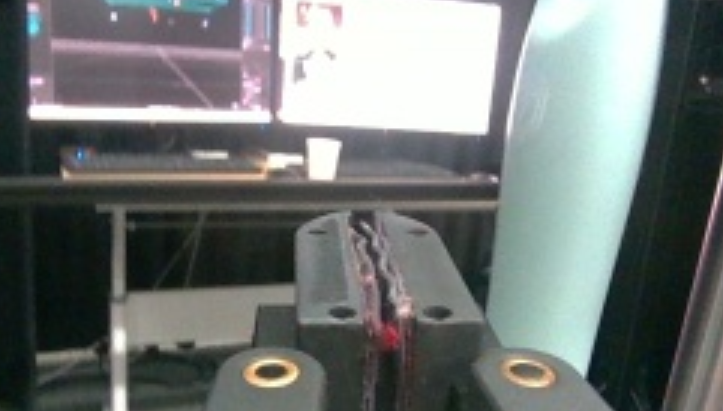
**What's the depth of the spot at [85, 169] in this frame? [centimeters]**
Around 132 centimetres.

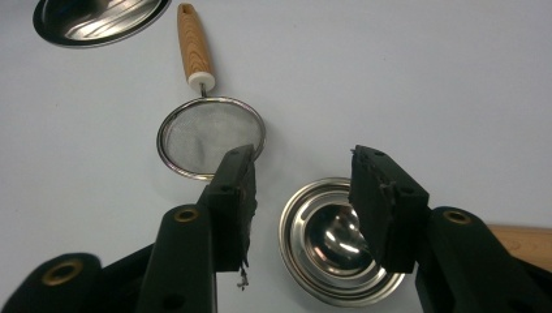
**What's the depth of the spot at [162, 244] in this frame? [centimeters]**
Around 6 centimetres.

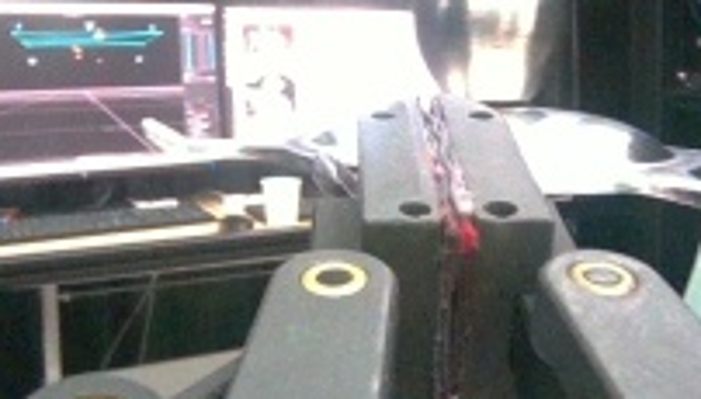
**What's the depth of the spot at [300, 85] in this frame? [centimeters]**
Around 168 centimetres.

